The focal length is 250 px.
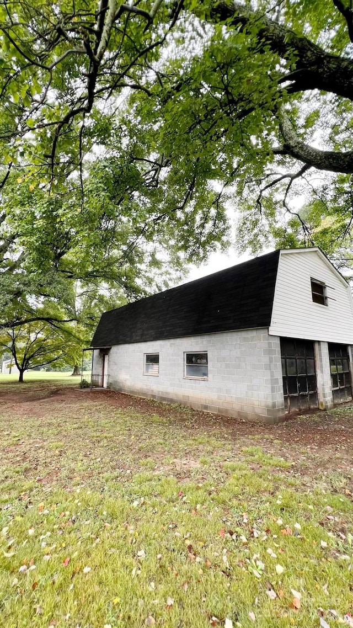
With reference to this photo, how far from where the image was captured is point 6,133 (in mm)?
4164

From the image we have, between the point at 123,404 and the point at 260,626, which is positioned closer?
the point at 260,626

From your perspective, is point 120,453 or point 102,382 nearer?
point 120,453

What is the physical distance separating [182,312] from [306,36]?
8546 millimetres

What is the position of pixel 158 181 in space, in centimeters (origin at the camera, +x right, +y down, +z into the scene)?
(-60, -428, 792)

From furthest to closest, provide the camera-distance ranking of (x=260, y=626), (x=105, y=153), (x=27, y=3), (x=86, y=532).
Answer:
(x=105, y=153) → (x=27, y=3) → (x=86, y=532) → (x=260, y=626)

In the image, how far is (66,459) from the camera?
4688 mm

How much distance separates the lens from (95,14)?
2.76 meters

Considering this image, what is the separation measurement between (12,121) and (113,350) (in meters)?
13.0

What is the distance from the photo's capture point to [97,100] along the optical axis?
19.1 ft

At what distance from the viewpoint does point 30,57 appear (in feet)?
10.2

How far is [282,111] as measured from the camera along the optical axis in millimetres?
5547

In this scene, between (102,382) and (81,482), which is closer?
(81,482)

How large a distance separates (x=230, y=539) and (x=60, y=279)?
11209 millimetres

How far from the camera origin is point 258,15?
4043mm

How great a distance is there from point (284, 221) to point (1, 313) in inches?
566

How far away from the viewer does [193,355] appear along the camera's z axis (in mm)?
9969

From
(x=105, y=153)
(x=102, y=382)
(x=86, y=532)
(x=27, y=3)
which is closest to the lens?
(x=86, y=532)

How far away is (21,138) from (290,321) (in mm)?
8162

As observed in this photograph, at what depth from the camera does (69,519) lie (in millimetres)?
2975

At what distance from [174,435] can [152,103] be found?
7448mm

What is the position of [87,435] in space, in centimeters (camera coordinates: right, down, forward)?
(-224, 306, 618)

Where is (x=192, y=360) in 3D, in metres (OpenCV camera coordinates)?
(0.64, 1.90, 10.02)
